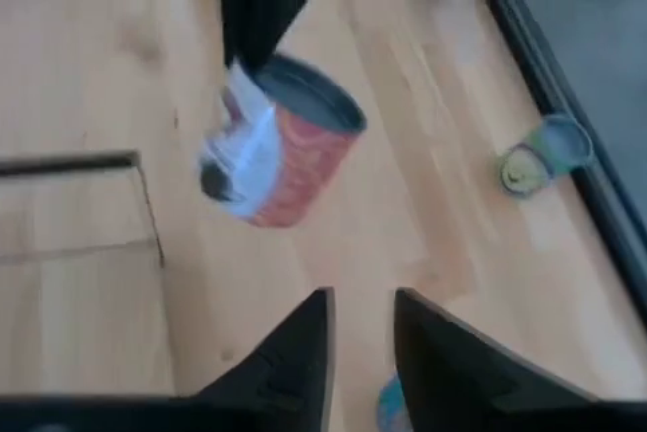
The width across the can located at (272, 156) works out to 54 mm.
